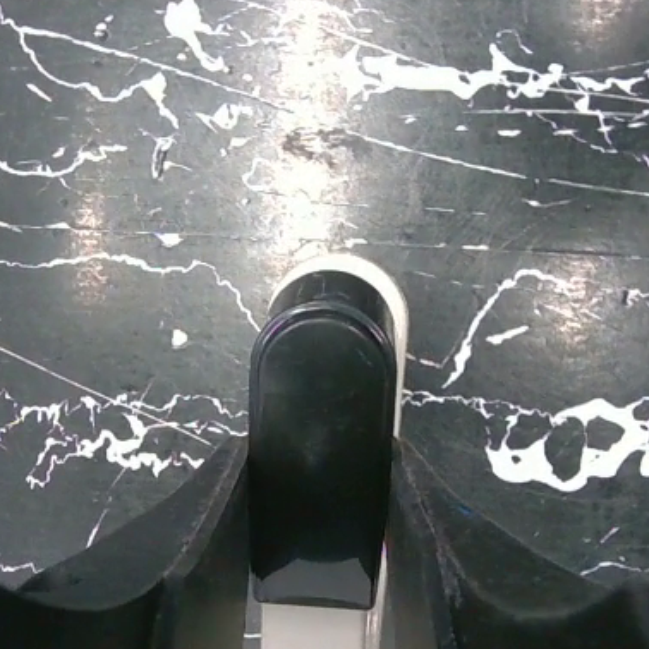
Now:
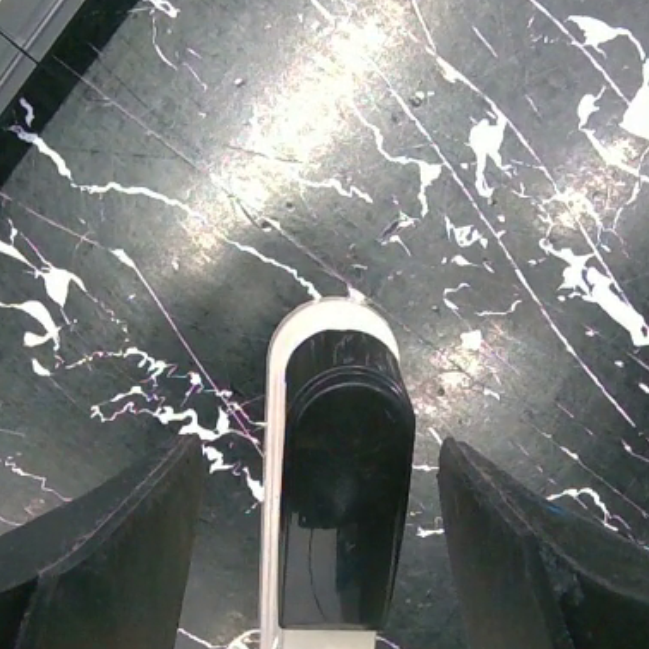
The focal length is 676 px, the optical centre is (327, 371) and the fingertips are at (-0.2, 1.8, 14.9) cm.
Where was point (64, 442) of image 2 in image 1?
[25, 522]
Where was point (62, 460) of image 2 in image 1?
[34, 539]
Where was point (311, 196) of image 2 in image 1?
[73, 180]
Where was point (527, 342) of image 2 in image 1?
[354, 171]
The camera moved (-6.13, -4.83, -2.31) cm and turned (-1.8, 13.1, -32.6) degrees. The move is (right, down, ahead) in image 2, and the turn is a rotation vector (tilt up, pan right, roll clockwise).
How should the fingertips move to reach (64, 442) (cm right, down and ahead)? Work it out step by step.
In image 1: (25, 522)
Lens distortion: small
Corrected for the turn = (25, 522) rotated by (1.8, -13.1, 32.6) degrees = (-212, 261)
Parallax in x = -212 − 64 = -276 px
Pixels from centre = -212 − 327 = -539 px
Depth = (focal length × move right − pixels from centre × move ahead) / parallax = (676 × (-6.13) − (-539) × (-2.31)) / (-276) = (-4143.88 − 1245.09) / (-276) = -5388.97 / (-276) = 19.5 cm
Right of the camera = (x − centre x) × depth / focal length = (64 − 327) × 19.5 / 676 = -7.6 cm
Down from the camera = (y − centre y) × depth / focal length = (442 − 371) × 19.5 / 676 = 2.0 cm
From the fingertips = (right, down, depth) − fingertips = (-7.6, 2.0, 19.5) − (-0.2, 1.8, 14.9) = (-7.4, 0.2, 4.6) cm
Is that point where the fingertips would close? no
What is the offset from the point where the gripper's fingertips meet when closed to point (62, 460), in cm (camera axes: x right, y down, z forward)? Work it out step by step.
In image 1: (34, 539)
Lens distortion: small
Corrected for the turn = (34, 539) rotated by (1.8, -13.1, 32.6) degrees = (-213, 283)
Parallax in x = -213 − 62 = -275 px
Pixels from centre = -213 − 327 = -540 px
Depth = (focal length × move right − pixels from centre × move ahead) / parallax = (676 × (-6.13) − (-540) × (-2.31)) / (-275) = (-4143.88 − 1247.4) / (-275) = -5391.28 / (-275) = 19.6 cm
Right of the camera = (x − centre x) × depth / focal length = (62 − 327) × 19.6 / 676 = -7.7 cm
Down from the camera = (y − centre y) × depth / focal length = (460 − 371) × 19.6 / 676 = 2.6 cm
From the fingertips = (right, down, depth) − fingertips = (-7.7, 2.6, 19.6) − (-0.2, 1.8, 14.9) = (-7.5, 0.8, 4.7) cm
Is that point where the fingertips would close? no
